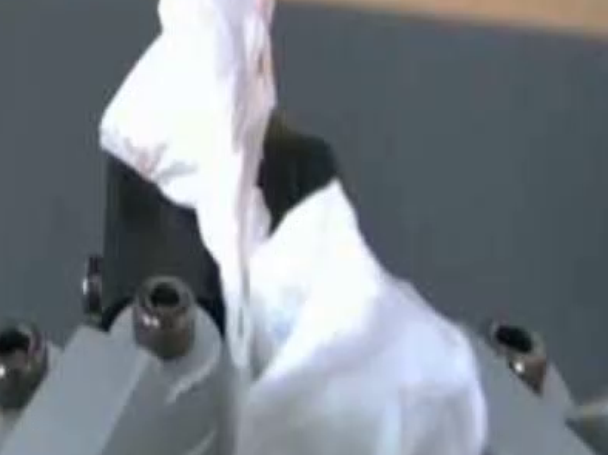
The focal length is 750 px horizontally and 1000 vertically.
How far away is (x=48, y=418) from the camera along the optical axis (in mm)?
76

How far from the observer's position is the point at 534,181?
7.68 inches

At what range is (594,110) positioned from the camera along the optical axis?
20.8cm

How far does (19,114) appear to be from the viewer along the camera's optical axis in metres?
0.182

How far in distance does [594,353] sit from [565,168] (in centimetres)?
3.8

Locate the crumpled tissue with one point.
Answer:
(263, 306)

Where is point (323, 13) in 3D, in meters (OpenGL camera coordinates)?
(0.005, 0.045, -0.212)

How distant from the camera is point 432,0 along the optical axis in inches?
8.70

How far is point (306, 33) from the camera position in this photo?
20.8 cm

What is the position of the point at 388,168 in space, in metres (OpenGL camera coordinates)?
(0.019, 0.011, -0.190)

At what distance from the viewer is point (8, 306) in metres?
0.159

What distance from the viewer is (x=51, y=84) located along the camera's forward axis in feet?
0.617
